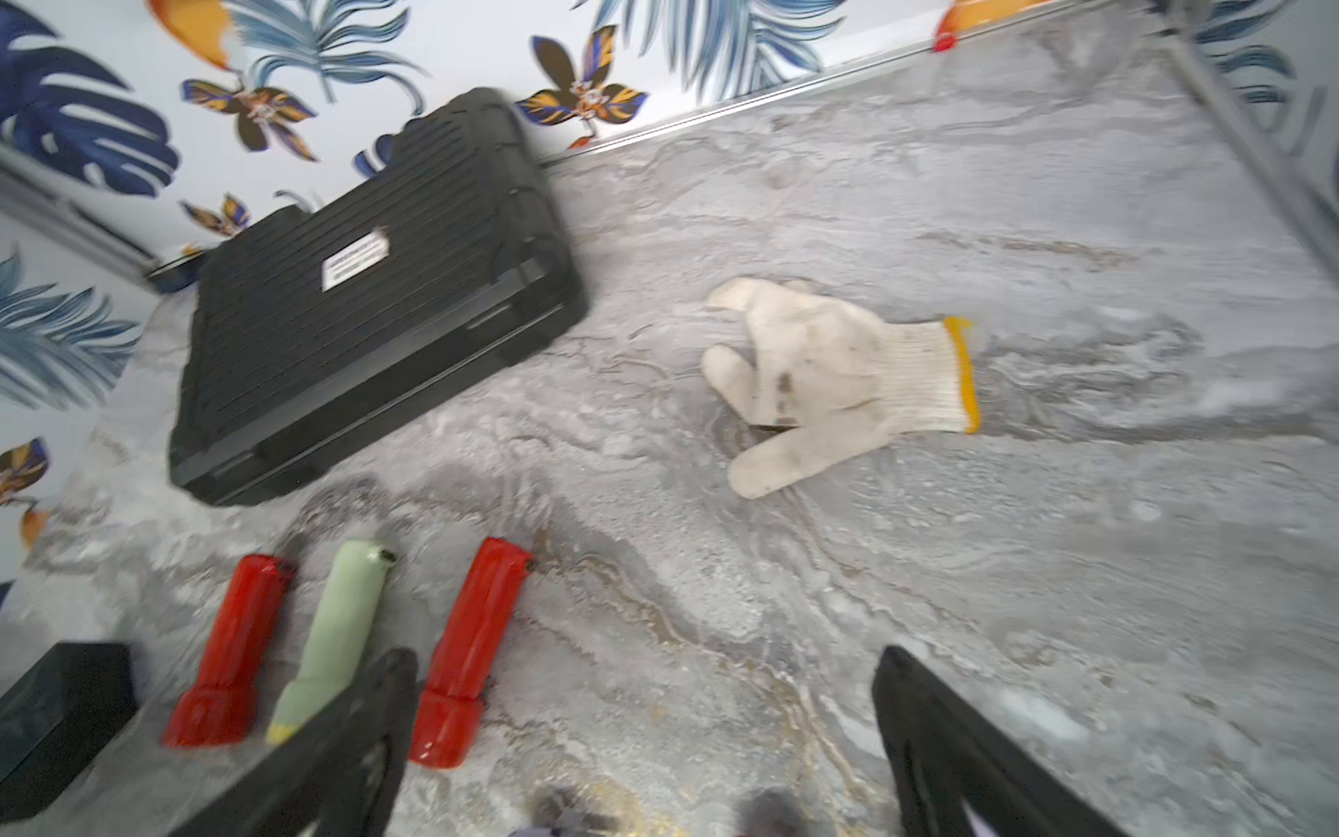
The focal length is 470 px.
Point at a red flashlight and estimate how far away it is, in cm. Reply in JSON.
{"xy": [481, 614], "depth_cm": 30.0}
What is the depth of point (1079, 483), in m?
0.265
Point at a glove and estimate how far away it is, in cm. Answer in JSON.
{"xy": [853, 379], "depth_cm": 30.2}
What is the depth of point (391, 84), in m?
0.494
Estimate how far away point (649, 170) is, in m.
0.473
